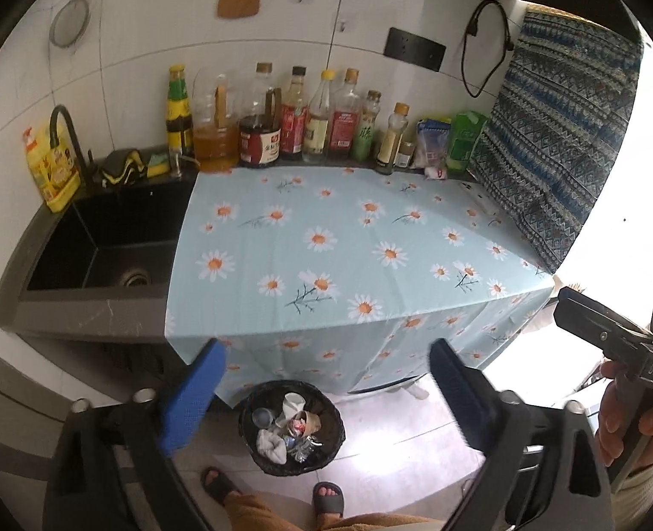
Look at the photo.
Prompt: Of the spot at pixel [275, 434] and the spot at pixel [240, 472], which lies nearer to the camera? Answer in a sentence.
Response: Measured from the camera, the closer of the spot at pixel [275, 434] and the spot at pixel [240, 472] is the spot at pixel [275, 434].

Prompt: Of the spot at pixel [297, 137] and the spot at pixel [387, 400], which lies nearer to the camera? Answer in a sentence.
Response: Measured from the camera, the closer of the spot at pixel [297, 137] and the spot at pixel [387, 400] is the spot at pixel [297, 137].

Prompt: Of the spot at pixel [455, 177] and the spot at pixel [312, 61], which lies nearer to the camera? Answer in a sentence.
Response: Measured from the camera, the closer of the spot at pixel [455, 177] and the spot at pixel [312, 61] is the spot at pixel [312, 61].

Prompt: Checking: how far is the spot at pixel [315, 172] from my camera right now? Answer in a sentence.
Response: The distance between the lens and the spot at pixel [315, 172] is 0.623 metres.

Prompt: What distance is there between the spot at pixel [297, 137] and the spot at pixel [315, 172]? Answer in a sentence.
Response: The 3D distance between the spot at pixel [297, 137] and the spot at pixel [315, 172] comes to 0.102 metres.

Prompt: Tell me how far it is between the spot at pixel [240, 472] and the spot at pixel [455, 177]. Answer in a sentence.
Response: The 3D distance between the spot at pixel [240, 472] and the spot at pixel [455, 177] comes to 1.379 metres.

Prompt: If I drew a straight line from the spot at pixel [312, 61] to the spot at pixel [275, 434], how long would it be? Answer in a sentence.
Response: As the crow flies, the spot at pixel [312, 61] to the spot at pixel [275, 434] is 0.926 metres.

